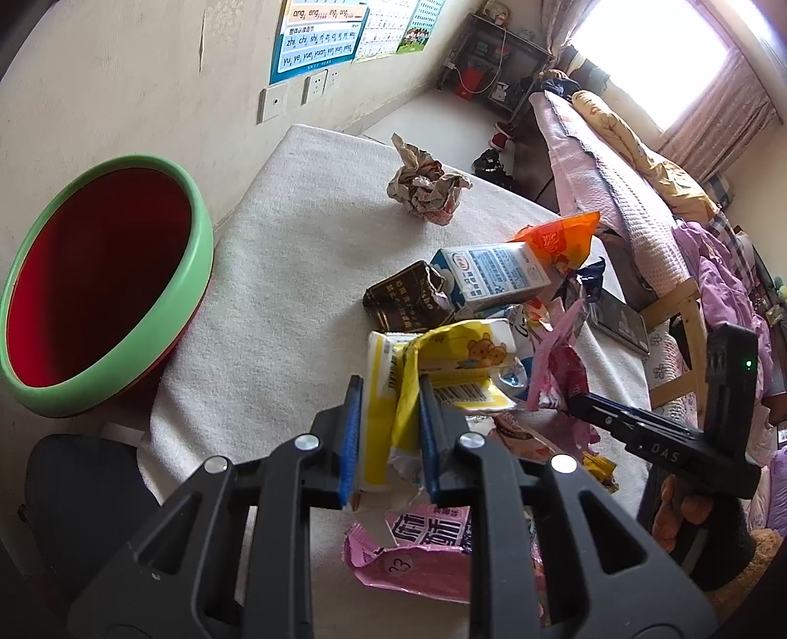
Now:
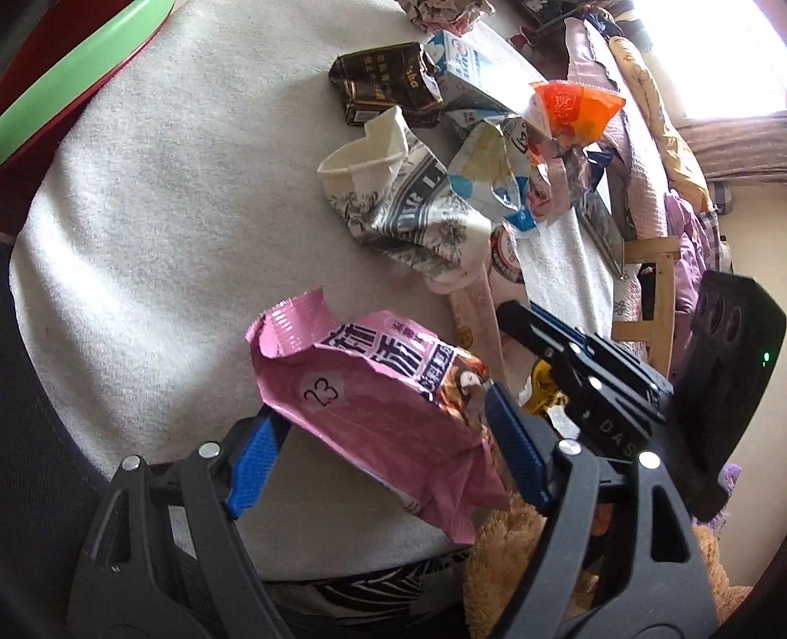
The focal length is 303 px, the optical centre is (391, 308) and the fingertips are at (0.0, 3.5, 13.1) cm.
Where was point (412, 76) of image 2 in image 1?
[427, 299]
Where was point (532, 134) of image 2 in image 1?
[531, 293]
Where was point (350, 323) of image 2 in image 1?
[406, 513]
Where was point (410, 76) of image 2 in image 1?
[425, 300]
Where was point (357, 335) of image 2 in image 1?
[413, 521]
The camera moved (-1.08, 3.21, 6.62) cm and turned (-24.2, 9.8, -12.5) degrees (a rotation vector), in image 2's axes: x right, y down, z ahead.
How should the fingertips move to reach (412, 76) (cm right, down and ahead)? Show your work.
Same point in image 1: (427, 299)
Lens distortion: too large to triangulate
Depth by eye ≈ 12.4 cm
Right of the camera ≈ 1.1 cm
Down from the camera ≈ -12.2 cm
From the fingertips = (right, down, depth) - fingertips = (1.1, -12.2, 12.4) - (0.0, 3.5, 13.1) = (1.1, -15.7, -0.7) cm
Between the fingers? no
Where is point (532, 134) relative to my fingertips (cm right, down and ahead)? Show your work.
Same point in image 1: (531, 293)
Lens distortion: too large to triangulate
Depth by eye ≈ 18.7 cm
Right of the camera ≈ 10.8 cm
Down from the camera ≈ -13.5 cm
From the fingertips = (right, down, depth) - fingertips = (10.8, -13.5, 18.7) - (0.0, 3.5, 13.1) = (10.8, -17.0, 5.6) cm
Between the fingers? no
